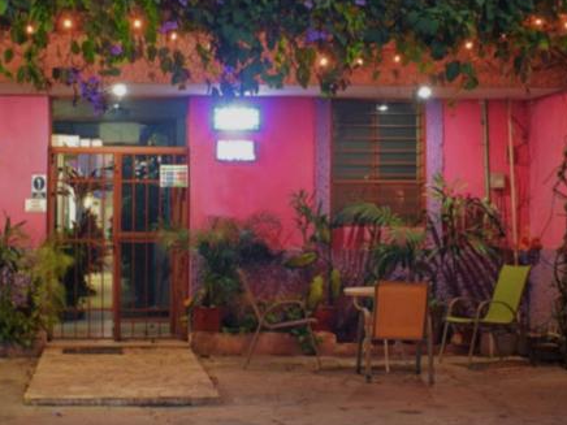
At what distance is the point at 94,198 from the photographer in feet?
39.2

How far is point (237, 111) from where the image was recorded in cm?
1188

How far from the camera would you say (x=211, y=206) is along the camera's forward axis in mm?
11996

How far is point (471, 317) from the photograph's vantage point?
11524 millimetres

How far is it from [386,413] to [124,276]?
4821 mm

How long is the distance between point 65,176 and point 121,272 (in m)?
1.29

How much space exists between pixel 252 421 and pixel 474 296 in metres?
4.80

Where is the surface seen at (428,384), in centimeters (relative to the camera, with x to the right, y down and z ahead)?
(131, 155, 985)

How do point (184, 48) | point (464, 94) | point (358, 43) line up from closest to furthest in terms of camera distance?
point (358, 43) → point (184, 48) → point (464, 94)

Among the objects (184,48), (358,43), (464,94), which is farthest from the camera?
(464,94)

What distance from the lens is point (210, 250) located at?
1151cm

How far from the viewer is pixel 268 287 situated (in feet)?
39.6

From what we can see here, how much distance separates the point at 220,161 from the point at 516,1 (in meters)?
4.62

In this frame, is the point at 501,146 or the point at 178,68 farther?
the point at 501,146

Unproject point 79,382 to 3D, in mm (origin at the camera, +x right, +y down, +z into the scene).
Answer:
(-1796, 1500, 9276)

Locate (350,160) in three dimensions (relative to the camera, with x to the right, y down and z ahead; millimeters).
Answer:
(772, -610, 12310)

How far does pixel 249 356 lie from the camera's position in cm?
1054

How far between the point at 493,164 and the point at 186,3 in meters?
5.73

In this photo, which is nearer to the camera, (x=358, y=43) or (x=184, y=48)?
(x=358, y=43)

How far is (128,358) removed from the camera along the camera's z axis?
1078cm

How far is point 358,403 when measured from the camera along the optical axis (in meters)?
8.89

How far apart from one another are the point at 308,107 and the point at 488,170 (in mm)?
2240

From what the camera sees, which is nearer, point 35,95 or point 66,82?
point 66,82
